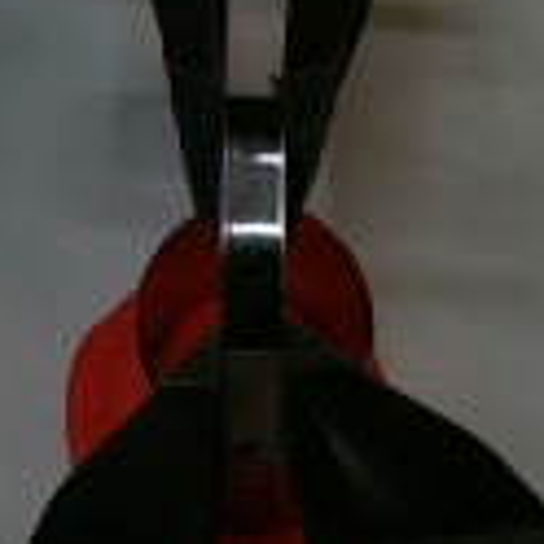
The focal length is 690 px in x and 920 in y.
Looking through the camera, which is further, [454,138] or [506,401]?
[454,138]

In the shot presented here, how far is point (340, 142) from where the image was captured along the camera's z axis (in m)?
0.23

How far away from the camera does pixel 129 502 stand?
84mm

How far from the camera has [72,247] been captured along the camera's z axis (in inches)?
7.79

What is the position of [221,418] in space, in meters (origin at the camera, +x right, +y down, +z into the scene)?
(-0.009, 0.019, 0.118)

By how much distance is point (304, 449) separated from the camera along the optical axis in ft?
0.36

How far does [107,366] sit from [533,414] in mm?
113

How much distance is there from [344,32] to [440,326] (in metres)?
0.07

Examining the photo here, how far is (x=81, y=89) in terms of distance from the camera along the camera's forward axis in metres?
0.23

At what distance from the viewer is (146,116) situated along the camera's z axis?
8.91 inches

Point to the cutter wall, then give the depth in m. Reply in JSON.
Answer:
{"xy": [243, 243], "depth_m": 0.117}

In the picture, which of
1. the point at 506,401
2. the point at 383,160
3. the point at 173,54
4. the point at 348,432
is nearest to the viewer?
the point at 348,432

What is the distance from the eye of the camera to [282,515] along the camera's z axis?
153 millimetres

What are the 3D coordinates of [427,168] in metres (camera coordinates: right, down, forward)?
(0.051, -0.025, 0.229)

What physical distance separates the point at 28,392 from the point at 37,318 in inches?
0.70

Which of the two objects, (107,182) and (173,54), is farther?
(107,182)

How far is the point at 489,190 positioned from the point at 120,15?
13.8 centimetres

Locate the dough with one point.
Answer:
(125, 401)

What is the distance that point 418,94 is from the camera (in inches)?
9.70
